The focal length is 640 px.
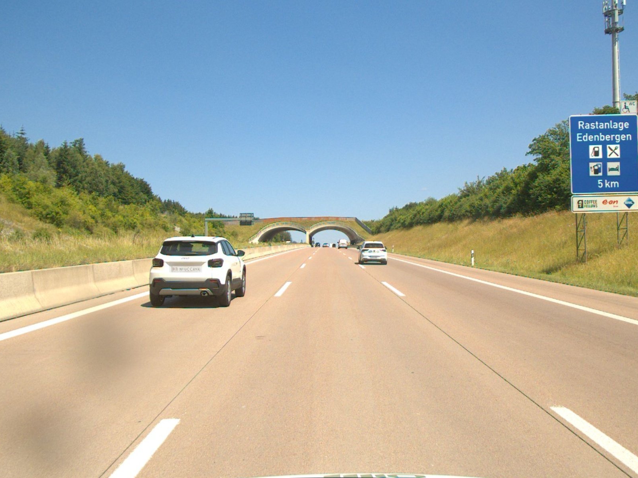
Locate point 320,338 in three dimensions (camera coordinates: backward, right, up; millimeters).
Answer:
(-10070, 23, -1485)

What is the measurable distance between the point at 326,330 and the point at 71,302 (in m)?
7.13

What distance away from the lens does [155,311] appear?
1381cm

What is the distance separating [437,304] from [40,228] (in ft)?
220

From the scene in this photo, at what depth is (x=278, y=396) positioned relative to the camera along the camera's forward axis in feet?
20.9

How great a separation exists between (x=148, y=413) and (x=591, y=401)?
416cm

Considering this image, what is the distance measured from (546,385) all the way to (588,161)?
2626 centimetres

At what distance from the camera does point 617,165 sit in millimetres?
30344

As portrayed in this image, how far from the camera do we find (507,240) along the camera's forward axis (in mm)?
51040

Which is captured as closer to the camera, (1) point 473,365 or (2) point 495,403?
(2) point 495,403

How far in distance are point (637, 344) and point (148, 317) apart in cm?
871

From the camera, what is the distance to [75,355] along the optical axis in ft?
28.3

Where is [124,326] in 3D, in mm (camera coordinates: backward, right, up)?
(-11429, -3417, -1457)

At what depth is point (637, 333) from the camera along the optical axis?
1074cm

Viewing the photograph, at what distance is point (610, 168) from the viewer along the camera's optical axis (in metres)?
28.4

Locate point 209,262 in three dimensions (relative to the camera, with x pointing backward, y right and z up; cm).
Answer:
(-1261, -212, -43)

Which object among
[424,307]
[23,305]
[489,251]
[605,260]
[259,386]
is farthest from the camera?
[489,251]

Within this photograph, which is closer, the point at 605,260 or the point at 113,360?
the point at 113,360

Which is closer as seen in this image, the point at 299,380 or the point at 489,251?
the point at 299,380

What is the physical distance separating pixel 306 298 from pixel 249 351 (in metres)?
8.08

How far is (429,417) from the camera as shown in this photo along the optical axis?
5714mm

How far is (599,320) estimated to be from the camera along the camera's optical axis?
40.6 feet

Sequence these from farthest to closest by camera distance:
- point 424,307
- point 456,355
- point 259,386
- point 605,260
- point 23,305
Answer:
point 605,260
point 424,307
point 23,305
point 456,355
point 259,386
